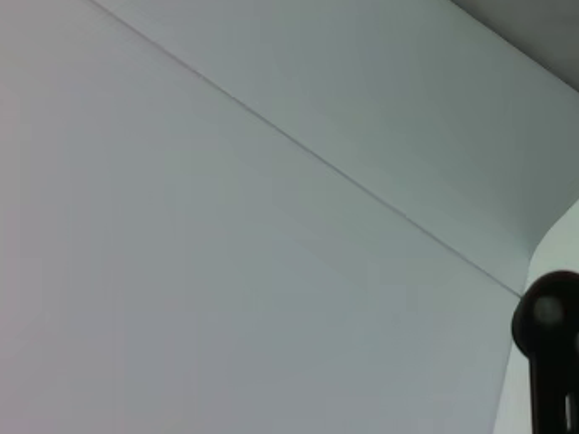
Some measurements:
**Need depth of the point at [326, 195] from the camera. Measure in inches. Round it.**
29 inches

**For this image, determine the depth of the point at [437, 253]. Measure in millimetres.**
766 millimetres

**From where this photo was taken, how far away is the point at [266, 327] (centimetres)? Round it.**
65 centimetres

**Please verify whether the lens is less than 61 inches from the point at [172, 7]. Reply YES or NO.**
YES

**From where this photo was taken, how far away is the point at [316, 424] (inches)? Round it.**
24 inches

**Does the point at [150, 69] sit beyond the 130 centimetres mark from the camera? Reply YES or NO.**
NO

